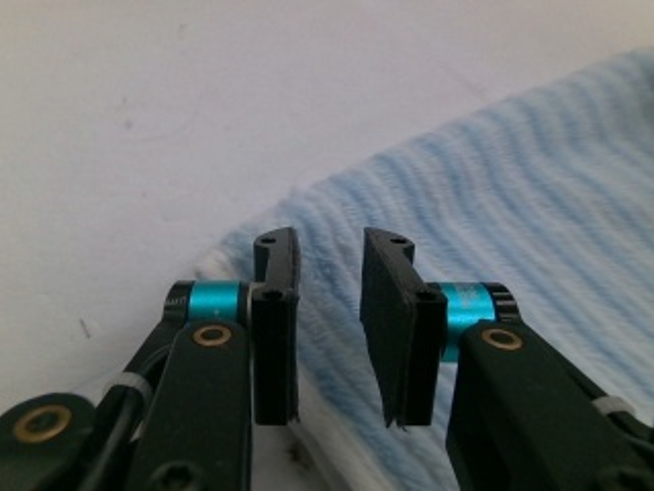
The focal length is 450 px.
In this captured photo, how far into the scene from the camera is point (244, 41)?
0.182 metres

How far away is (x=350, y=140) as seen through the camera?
165 mm

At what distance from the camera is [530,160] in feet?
0.576

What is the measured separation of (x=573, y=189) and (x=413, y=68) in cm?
8.5

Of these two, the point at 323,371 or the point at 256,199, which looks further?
the point at 256,199

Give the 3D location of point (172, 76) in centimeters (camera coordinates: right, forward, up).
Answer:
(-5.7, 15.8, 6.2)

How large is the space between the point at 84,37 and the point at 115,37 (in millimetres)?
11

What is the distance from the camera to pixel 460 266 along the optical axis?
0.131 m

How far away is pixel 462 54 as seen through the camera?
0.740ft

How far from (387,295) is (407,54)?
163mm

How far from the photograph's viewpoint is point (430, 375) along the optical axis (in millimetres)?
77

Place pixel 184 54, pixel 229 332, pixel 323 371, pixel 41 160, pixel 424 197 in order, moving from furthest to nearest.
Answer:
1. pixel 184 54
2. pixel 424 197
3. pixel 41 160
4. pixel 323 371
5. pixel 229 332

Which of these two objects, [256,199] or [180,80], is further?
[180,80]

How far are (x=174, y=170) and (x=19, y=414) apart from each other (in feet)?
0.307

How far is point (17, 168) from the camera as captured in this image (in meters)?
0.118

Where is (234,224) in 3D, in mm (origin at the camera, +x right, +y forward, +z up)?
(-28, 129, 6)

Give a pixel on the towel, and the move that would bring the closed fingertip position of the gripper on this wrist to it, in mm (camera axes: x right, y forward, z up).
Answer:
(546, 226), offset (76, 45, 14)

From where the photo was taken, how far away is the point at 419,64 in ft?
0.685
